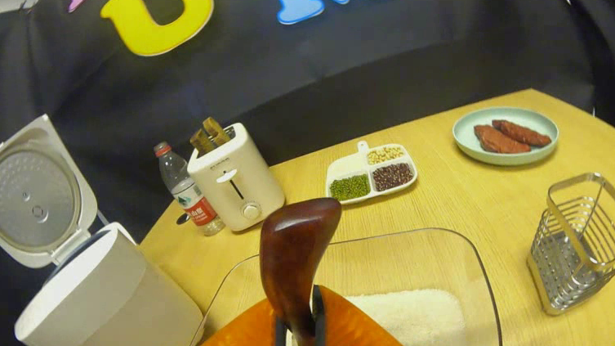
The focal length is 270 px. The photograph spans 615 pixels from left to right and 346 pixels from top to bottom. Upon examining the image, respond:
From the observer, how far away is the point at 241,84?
58.0 centimetres

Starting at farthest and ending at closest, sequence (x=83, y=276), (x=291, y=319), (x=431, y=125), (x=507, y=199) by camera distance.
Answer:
(x=431, y=125)
(x=507, y=199)
(x=83, y=276)
(x=291, y=319)

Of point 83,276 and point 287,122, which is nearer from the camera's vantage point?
point 83,276

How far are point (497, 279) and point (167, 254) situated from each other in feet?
1.98

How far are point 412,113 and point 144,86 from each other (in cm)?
69.0

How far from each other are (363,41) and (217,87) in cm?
36.4

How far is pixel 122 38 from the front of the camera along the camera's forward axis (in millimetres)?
491

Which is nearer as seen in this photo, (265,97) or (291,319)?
(291,319)

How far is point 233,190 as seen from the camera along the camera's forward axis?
0.42 m

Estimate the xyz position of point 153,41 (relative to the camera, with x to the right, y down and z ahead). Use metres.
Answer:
(-0.391, -0.391, 0.509)

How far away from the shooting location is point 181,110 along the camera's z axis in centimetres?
61.0

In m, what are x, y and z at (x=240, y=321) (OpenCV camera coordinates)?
(-0.030, 0.076, 0.099)

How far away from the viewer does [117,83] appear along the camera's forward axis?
0.56 m

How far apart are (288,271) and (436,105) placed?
0.61 metres

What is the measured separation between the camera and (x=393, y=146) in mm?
498

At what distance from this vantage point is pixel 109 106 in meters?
0.59

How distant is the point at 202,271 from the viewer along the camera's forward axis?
15.94 inches

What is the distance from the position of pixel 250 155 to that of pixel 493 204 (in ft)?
1.23

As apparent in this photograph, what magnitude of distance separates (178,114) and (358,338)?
687 millimetres

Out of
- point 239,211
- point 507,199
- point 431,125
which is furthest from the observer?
point 431,125

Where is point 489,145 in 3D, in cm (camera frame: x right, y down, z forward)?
(31.0, -5.6, 36.7)

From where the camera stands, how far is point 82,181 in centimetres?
33.7

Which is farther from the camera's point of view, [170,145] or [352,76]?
[170,145]
